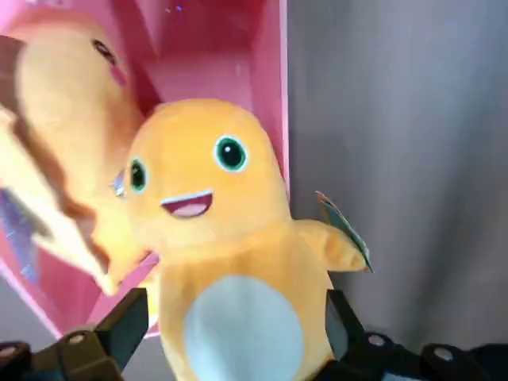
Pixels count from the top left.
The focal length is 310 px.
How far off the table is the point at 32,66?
10.9 centimetres

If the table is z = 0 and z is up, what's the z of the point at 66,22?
6.8 centimetres

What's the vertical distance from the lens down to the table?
30.3 centimetres

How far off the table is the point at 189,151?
13.6 centimetres

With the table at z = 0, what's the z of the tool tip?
20.2 centimetres

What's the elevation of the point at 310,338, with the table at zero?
19.5 centimetres

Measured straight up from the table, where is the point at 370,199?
0.0 centimetres

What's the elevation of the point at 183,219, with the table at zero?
15.4 centimetres

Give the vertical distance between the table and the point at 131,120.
8.2 centimetres

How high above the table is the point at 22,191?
12.1 centimetres

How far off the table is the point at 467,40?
0.0 centimetres

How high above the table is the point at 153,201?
14.4 centimetres

